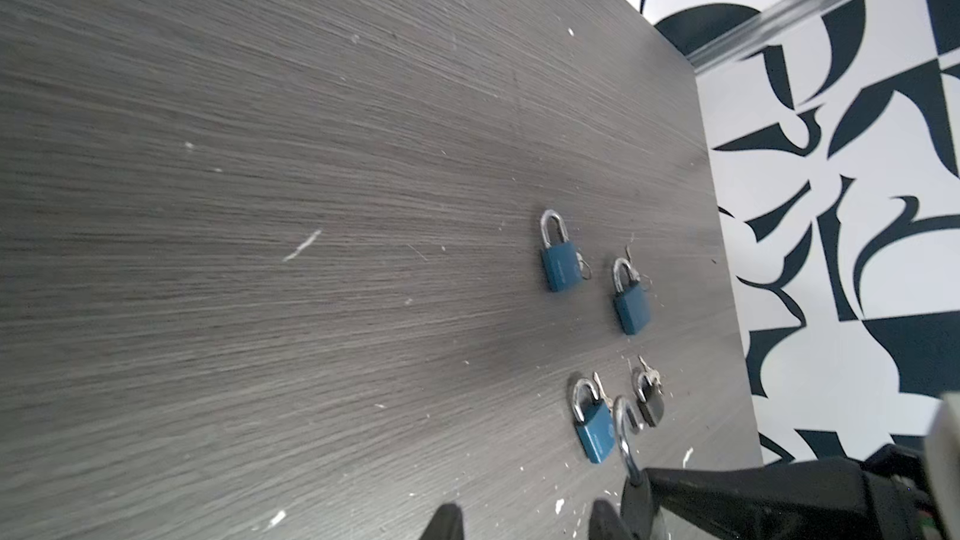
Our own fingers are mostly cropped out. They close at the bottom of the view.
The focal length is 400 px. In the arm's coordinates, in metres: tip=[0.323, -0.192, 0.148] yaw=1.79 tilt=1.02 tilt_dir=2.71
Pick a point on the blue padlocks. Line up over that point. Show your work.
Blue padlocks: pixel (556, 269)
Going straight down, the gripper lands at: (314, 478)
Gap right in the image ≈ 0.161 m
Gap up in the image ≈ 0.134 m
Image right, in the arm's axes = (cos(yaw), sin(yaw)) = (cos(1.79), sin(1.79)) = (-0.217, 0.976)
Image up, in the arm's axes = (-sin(yaw), cos(yaw)) = (-0.976, -0.217)
Move = gap right × image right + gap up × image up = 0.161 × (-0.217, 0.976) + 0.134 × (-0.976, -0.217) = (-0.166, 0.128) m
New position = tip + move = (0.323, -0.192) + (-0.166, 0.128) = (0.157, -0.064) m
Distance to move = √((-0.166)² + 0.128²) = 0.210 m
Lined up before the move (within 0.02 m)? 0.210 ≥ 0.02, so no
